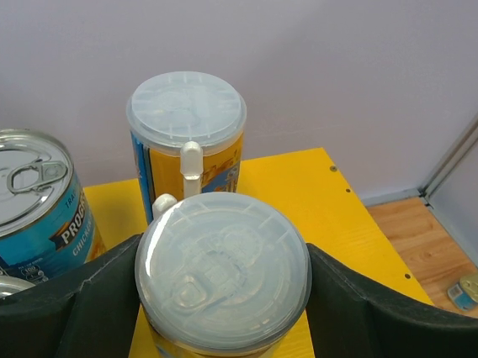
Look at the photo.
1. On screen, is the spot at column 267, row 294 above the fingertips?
No.
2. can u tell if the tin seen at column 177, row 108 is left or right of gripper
Left.
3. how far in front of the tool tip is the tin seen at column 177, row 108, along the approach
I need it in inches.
2.7 in.
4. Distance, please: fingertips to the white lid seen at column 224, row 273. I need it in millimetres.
34 mm.
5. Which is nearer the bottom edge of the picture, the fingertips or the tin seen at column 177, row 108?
The fingertips.
